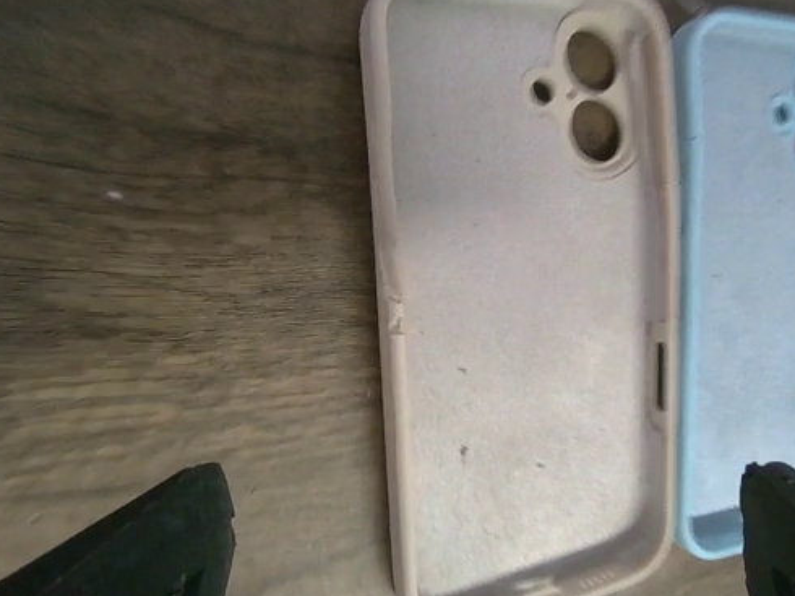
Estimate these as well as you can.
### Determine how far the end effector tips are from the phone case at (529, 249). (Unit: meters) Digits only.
0.072

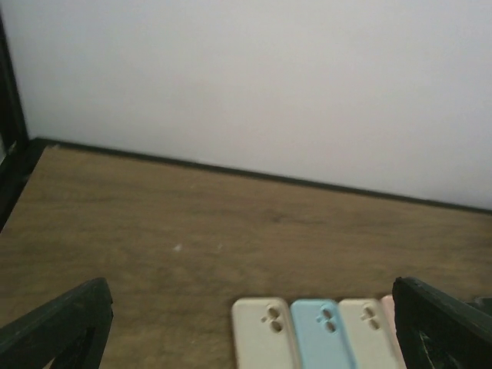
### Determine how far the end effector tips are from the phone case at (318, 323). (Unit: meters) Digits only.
0.363

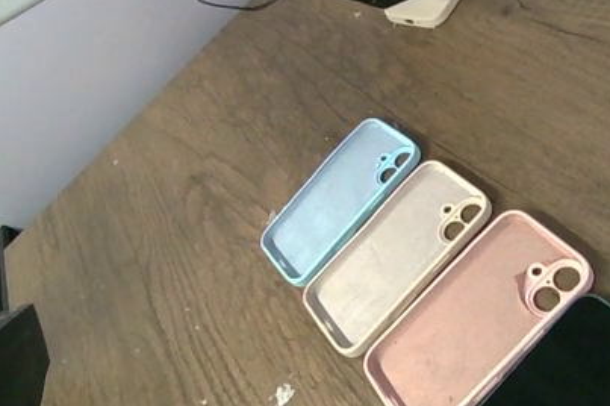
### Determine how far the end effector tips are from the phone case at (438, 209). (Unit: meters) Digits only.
0.356

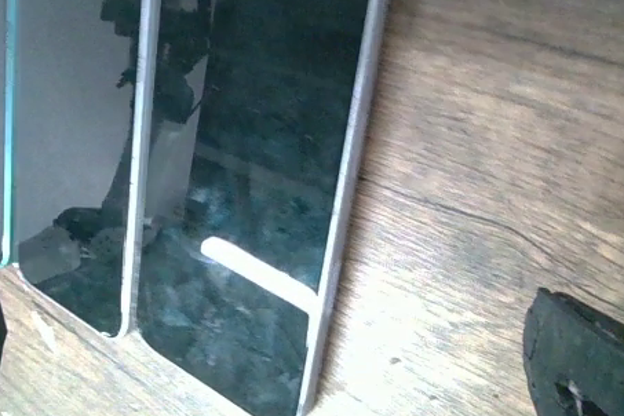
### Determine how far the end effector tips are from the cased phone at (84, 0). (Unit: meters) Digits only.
0.130

